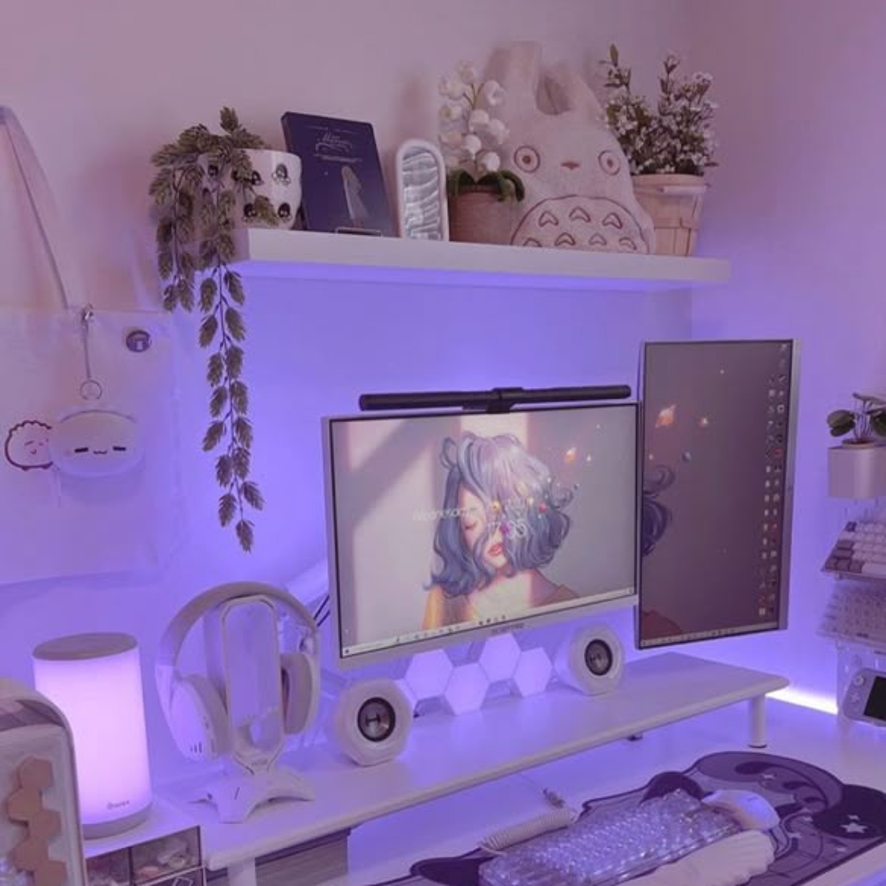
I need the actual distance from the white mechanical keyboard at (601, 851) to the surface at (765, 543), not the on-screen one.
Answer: Roughly 0.67 meters
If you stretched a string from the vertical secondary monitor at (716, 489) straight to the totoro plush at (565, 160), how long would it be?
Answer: Roughly 0.56 meters
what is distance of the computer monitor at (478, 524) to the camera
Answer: Roughly 2.51 meters
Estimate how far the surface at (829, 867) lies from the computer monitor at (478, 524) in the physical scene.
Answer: Roughly 0.69 meters
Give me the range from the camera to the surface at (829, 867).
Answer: Roughly 2.33 meters
